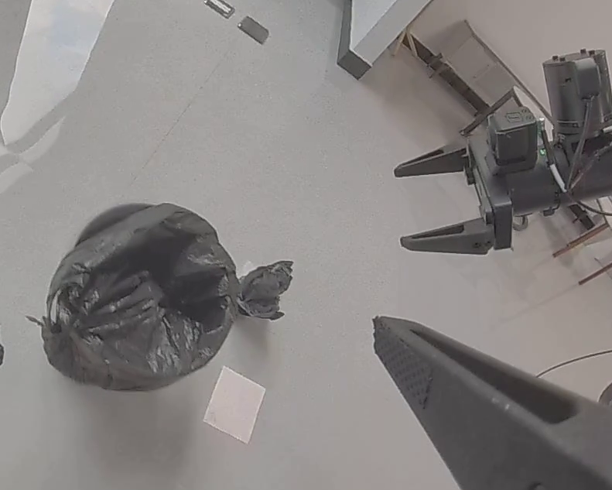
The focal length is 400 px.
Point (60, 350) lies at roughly 1.2 ft from the camera.
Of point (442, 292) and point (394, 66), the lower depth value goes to point (442, 292).
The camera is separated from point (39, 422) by 1.7 ft.
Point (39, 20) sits 2.5 ft from the camera.
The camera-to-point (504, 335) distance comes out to 5.4 ft.
